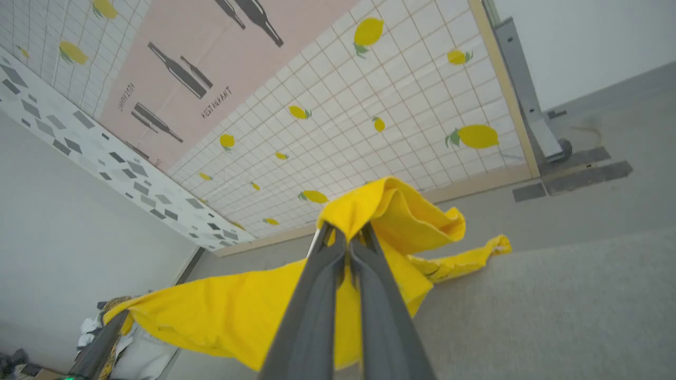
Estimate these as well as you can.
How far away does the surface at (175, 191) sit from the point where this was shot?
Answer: Along the camera's viewing axis, the surface at (175, 191) is 1226 millimeters out.
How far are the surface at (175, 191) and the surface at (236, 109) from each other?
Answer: A straight line from the surface at (175, 191) to the surface at (236, 109) would be 686 millimeters long.
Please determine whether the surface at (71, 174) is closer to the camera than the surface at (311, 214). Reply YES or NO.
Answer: NO
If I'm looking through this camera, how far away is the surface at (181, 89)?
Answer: Relative to the camera, the surface at (181, 89) sits at a depth of 782 millimeters.
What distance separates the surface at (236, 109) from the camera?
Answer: The surface at (236, 109) appears at a camera distance of 789 millimeters.
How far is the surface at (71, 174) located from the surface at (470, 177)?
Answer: The distance of the surface at (71, 174) from the surface at (470, 177) is about 2102 millimeters.
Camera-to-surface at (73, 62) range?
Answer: The picture puts the surface at (73, 62) at a depth of 802 millimeters.
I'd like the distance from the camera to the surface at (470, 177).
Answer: The z-distance from the camera to the surface at (470, 177) is 750 millimeters.
